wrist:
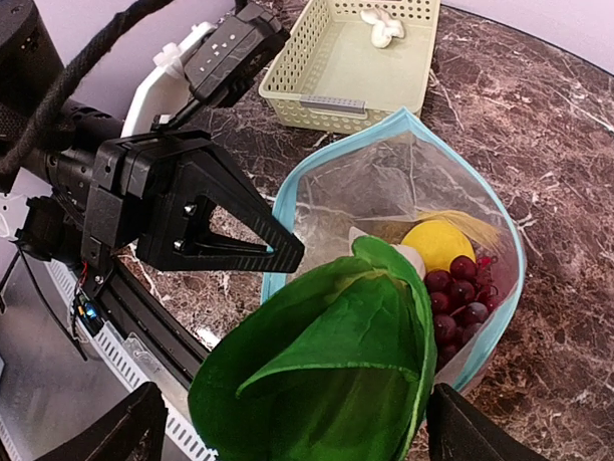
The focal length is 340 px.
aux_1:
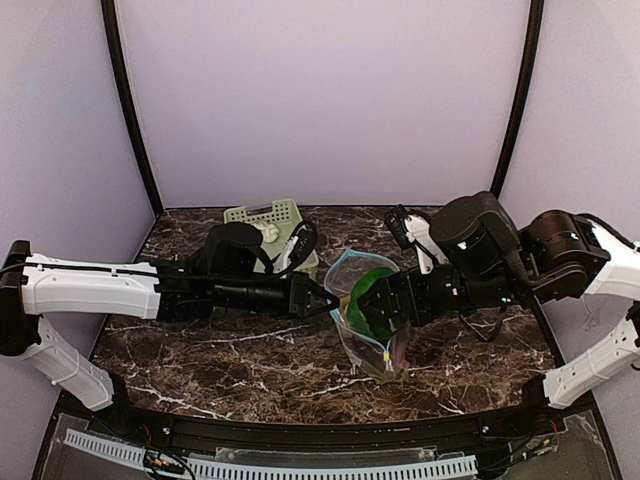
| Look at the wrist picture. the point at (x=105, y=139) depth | 160 mm. |
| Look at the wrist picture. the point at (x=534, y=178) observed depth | 372 mm. |
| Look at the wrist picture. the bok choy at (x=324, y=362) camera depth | 86 mm. |
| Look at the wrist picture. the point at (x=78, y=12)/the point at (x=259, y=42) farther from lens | The point at (x=78, y=12). |
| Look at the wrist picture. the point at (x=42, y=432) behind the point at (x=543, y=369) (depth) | 102 mm. |
